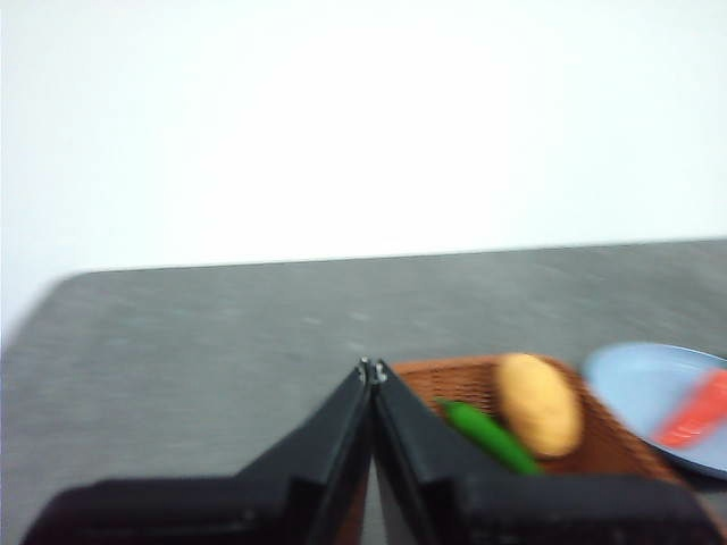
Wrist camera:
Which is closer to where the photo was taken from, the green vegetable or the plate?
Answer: The green vegetable.
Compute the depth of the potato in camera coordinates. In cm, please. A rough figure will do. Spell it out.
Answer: Forty-three centimetres.
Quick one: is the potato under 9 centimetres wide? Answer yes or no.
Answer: Yes.
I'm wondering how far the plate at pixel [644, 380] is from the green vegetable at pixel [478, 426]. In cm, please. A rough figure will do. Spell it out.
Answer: Twenty-four centimetres.
